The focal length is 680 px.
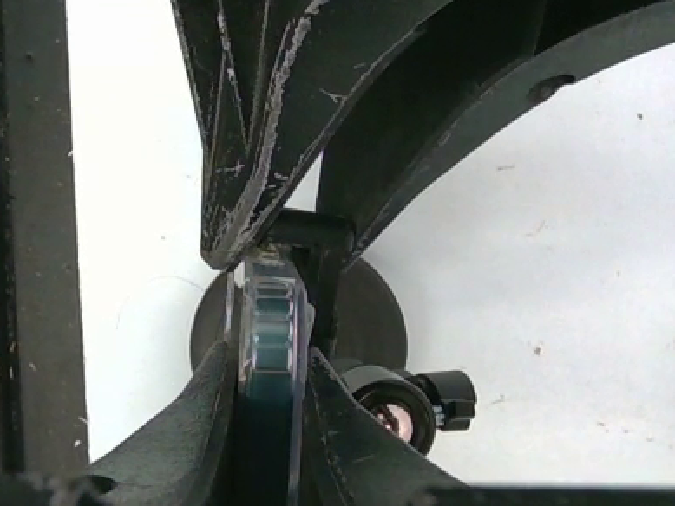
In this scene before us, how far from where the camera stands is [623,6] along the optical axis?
0.357ft

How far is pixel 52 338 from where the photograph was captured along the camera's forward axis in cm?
33.4

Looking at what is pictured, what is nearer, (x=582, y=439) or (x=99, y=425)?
(x=99, y=425)

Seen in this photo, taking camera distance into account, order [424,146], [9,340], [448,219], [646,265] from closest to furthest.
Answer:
[424,146] → [9,340] → [448,219] → [646,265]

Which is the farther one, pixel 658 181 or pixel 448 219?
pixel 658 181

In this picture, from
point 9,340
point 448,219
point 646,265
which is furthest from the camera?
point 646,265

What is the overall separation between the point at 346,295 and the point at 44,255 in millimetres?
158

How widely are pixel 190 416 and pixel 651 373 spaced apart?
0.369 m

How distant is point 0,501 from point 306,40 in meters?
0.093

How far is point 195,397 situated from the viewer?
105 millimetres

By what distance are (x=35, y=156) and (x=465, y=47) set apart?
277 mm

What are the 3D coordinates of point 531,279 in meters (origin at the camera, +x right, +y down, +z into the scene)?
(0.108, 0.015, 0.391)

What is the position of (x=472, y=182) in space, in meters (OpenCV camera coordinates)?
(0.074, -0.039, 0.387)

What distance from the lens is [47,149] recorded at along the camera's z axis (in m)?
0.339

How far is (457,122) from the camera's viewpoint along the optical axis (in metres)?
0.136

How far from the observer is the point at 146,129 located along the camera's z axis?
349 mm

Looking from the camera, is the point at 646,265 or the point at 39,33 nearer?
the point at 39,33

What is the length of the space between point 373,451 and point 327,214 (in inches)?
3.31

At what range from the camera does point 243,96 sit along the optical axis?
137mm

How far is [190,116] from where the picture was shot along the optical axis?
35.4 cm

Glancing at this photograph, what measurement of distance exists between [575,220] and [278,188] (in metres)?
0.298

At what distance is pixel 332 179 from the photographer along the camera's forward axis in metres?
0.159

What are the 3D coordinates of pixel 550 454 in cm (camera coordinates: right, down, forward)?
(11.8, 11.3, 38.6)
